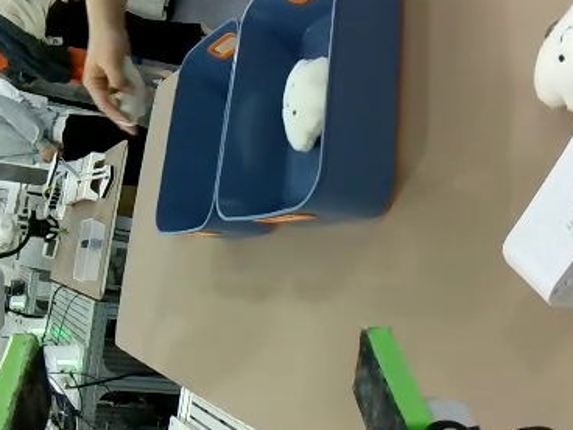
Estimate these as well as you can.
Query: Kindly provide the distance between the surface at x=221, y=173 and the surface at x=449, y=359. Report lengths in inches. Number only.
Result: 12.8
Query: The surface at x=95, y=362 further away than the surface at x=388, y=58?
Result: yes
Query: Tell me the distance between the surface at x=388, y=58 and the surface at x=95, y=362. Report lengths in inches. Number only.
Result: 72.3
